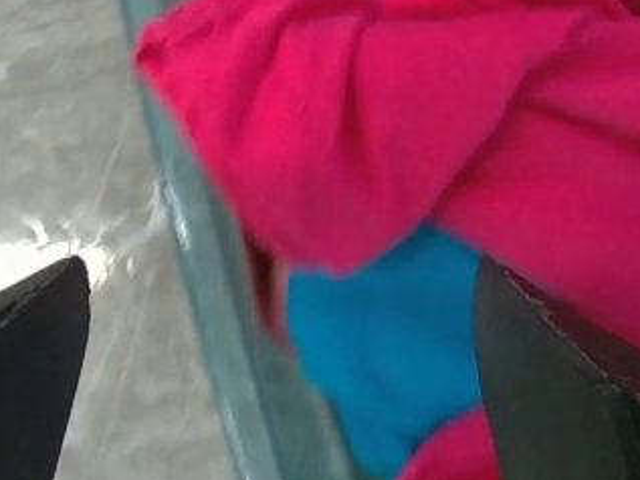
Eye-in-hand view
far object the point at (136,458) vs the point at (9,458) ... point at (136,458)
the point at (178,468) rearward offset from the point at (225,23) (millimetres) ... 155
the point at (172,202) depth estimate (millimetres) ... 254
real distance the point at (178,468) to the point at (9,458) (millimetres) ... 229
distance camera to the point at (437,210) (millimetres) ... 208
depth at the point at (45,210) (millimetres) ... 336
